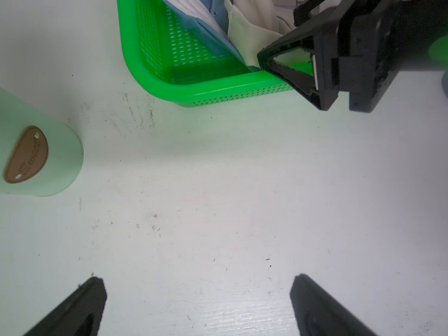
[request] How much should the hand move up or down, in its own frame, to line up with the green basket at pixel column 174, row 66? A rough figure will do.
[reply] up by 0.09 metres
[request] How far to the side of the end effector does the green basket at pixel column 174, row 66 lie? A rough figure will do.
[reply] left by 0.04 metres
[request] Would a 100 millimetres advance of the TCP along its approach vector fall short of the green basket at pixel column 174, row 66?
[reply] yes
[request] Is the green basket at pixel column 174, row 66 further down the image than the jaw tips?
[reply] no
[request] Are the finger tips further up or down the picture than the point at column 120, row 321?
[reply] up
